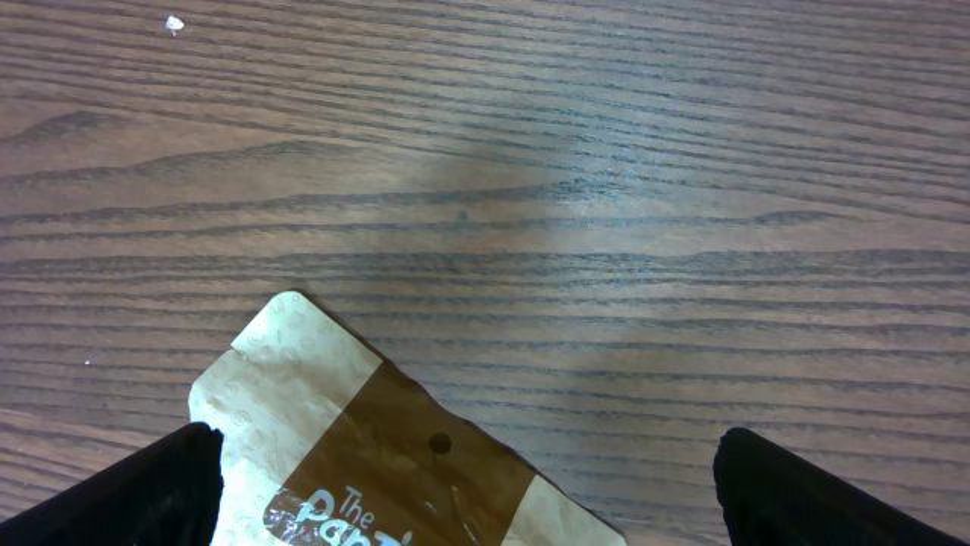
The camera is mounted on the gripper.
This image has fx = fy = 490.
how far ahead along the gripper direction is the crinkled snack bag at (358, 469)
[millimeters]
45 millimeters
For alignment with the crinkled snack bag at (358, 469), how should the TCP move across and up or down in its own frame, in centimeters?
3.9 centimeters to the left / 5.3 centimeters down
